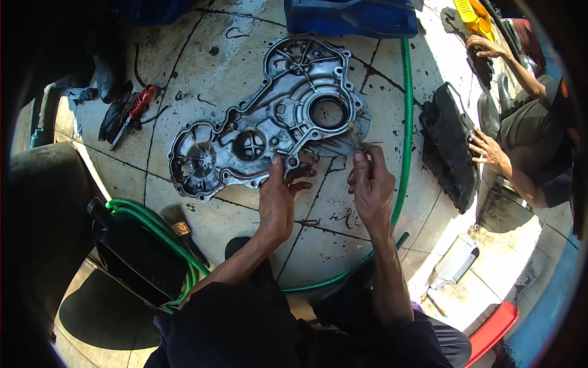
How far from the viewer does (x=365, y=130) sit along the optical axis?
305mm

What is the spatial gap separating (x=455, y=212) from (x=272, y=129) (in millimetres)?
719

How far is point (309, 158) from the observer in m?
0.386

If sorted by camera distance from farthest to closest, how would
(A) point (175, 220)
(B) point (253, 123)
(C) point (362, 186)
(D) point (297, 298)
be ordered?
(D) point (297, 298) > (A) point (175, 220) > (B) point (253, 123) > (C) point (362, 186)

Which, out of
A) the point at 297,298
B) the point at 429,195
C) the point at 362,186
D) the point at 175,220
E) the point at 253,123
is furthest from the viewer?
the point at 297,298

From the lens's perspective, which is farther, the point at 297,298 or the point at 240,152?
the point at 297,298

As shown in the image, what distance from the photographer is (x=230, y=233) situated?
41.5 centimetres

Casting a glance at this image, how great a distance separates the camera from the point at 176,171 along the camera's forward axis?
0.318 meters

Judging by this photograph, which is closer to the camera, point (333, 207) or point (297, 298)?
point (333, 207)

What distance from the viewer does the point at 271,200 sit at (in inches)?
10.72

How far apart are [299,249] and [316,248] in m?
0.047

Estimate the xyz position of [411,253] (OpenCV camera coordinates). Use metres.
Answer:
(0.409, 0.224, 0.561)

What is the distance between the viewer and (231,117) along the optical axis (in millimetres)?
303

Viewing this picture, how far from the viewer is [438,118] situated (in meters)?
0.365

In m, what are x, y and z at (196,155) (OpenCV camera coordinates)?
(-0.200, -0.072, 0.330)

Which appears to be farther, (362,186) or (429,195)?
(429,195)

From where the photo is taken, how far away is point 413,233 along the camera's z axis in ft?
1.724

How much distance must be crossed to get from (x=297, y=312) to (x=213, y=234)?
15.28 inches

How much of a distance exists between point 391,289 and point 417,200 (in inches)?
12.23

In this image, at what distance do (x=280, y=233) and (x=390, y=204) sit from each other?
0.603 feet

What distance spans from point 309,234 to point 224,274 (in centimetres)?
23.2

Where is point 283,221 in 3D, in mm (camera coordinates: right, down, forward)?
(-23, 46, 289)

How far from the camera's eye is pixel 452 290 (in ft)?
2.009
